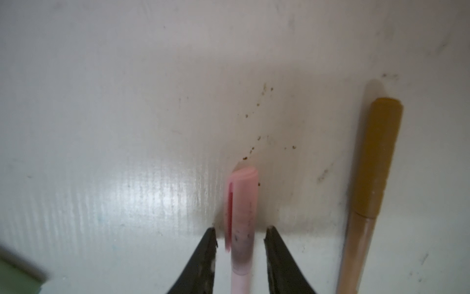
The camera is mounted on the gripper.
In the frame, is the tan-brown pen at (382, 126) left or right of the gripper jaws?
Right.
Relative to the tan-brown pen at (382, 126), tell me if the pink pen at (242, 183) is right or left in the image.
Left.
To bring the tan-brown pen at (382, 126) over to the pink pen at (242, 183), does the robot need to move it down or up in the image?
Down.
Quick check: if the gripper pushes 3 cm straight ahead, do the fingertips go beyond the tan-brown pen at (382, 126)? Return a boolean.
True
